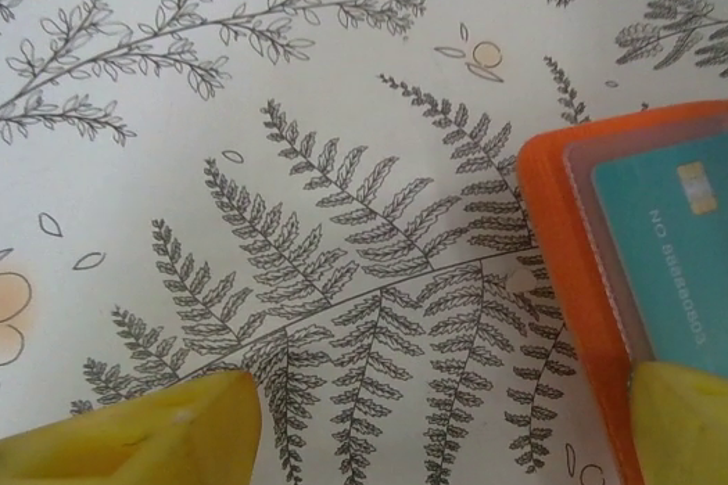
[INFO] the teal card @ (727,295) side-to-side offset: 5.7 cm to the right
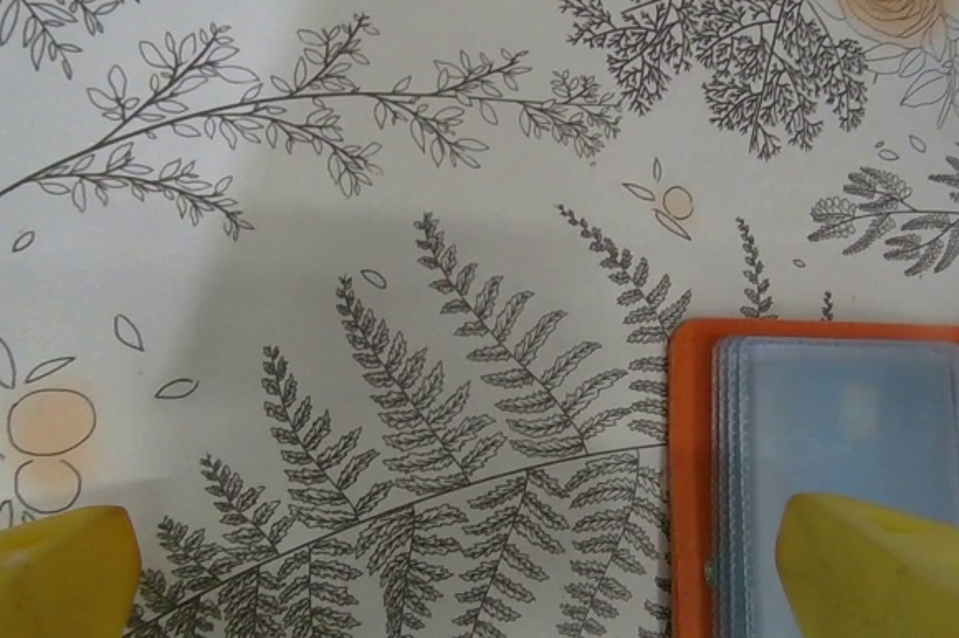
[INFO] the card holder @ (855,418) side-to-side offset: 8.3 cm to the right
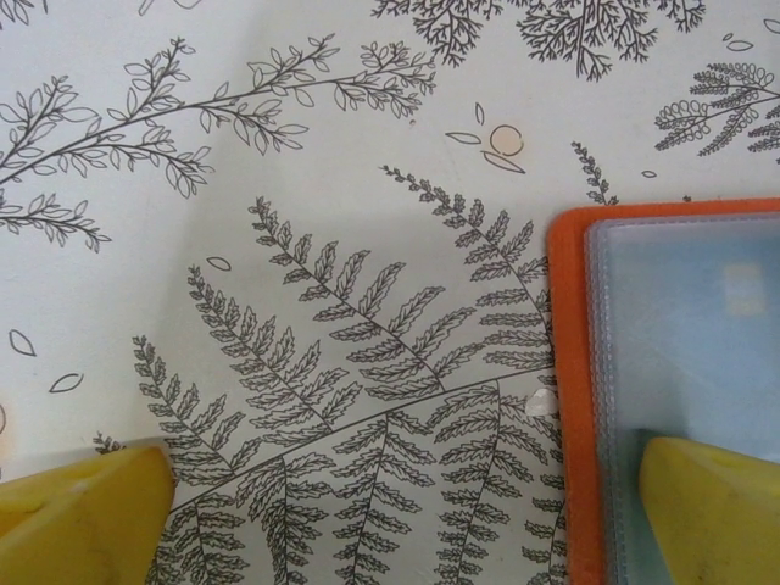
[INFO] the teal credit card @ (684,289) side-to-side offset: 5.8 cm to the right
